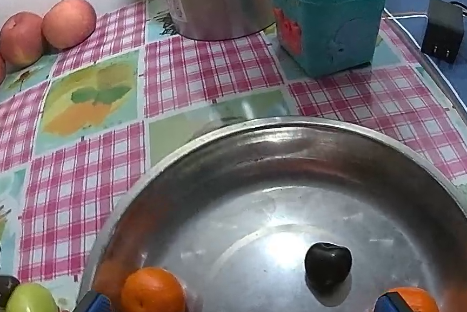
Which vertical rule-of-thirds line is the teal box at (327, 17) nearer to: right or left?
Answer: right
After a quarter turn to the left, which edge would the teal box at (327, 17) be closer to, the top or bottom?
Answer: top
